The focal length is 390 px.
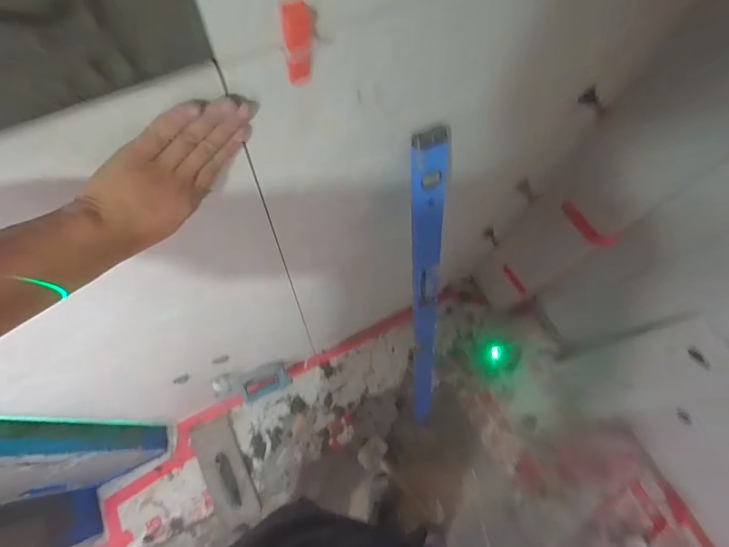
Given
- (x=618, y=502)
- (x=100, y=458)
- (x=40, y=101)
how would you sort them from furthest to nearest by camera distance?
(x=618, y=502)
(x=100, y=458)
(x=40, y=101)

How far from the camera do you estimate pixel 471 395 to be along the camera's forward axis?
158.1 cm

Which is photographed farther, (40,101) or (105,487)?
(105,487)

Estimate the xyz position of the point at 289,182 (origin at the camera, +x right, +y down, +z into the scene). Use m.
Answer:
(-0.097, -0.117, 0.495)

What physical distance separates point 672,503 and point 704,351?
70.1 cm

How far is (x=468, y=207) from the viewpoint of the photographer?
1450mm

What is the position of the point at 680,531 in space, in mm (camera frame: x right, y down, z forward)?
(1042, 855, 1366)

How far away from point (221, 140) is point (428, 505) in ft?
4.773

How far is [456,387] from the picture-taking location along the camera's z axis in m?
1.603

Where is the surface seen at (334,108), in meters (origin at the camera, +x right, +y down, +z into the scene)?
(-0.034, -0.183, 0.427)

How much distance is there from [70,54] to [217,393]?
40.69 inches

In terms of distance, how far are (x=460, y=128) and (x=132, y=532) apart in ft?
5.772

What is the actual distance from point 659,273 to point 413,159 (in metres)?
1.036

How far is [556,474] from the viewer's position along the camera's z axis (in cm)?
146.1

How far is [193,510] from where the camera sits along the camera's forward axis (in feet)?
4.371

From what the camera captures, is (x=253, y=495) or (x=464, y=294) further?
(x=464, y=294)

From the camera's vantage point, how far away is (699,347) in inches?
45.27

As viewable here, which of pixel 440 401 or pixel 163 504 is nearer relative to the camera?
pixel 163 504

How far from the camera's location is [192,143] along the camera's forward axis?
1.142ft

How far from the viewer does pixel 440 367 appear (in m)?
1.628

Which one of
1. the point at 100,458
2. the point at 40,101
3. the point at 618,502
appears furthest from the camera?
the point at 618,502

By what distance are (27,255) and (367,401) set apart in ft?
4.296

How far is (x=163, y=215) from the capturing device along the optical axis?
1.201ft
